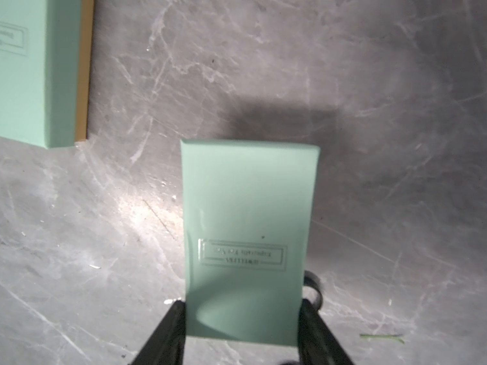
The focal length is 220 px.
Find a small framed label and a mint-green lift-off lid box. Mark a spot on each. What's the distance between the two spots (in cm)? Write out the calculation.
Small framed label: pixel (219, 253), depth ~ 8.5 cm
Mint-green lift-off lid box: pixel (247, 182), depth ~ 8.0 cm
Gap in the image plane ~ 2.8 cm
Depth gap = 8.5 - 8.0 = 0.5 cm
Distance = sqrt(gap in the image plane**2 + depth gap**2) = sqrt(2.8**2 + 0.5**2) = 2.8 cm
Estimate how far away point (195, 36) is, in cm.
10.9
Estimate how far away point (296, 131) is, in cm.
11.5
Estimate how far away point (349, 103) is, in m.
0.11
